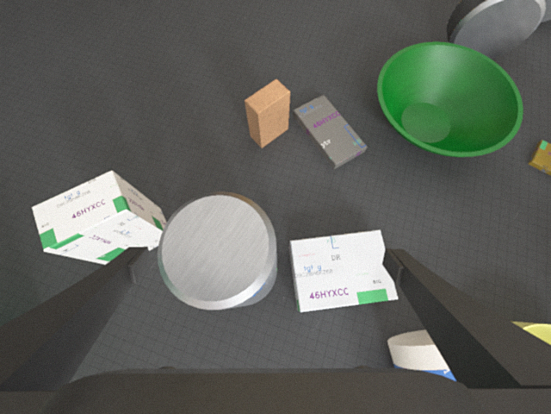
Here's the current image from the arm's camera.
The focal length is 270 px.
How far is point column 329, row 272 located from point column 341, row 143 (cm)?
approx. 14.3 cm
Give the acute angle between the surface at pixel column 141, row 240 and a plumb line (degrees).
approx. 0°
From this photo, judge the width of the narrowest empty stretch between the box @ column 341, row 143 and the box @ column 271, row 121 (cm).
approx. 1.5 cm
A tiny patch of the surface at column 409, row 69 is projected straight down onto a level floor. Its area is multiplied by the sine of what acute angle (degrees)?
approx. 41°
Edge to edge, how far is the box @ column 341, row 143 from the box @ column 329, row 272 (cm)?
approx. 7.9 cm
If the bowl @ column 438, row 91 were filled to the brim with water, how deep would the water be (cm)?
approx. 4.4 cm
